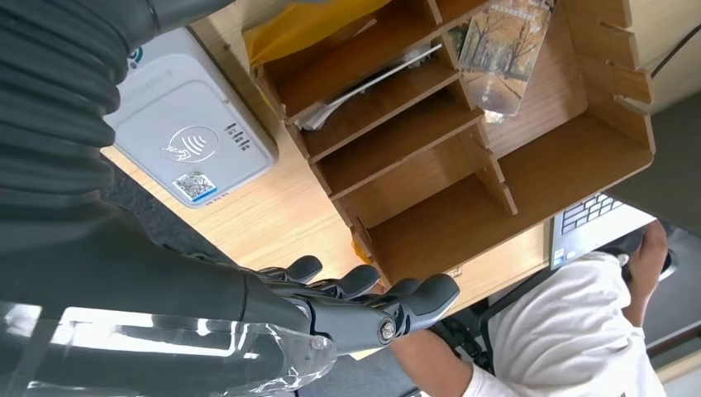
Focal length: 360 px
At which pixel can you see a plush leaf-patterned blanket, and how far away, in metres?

Not in this picture.

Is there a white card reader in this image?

Yes.

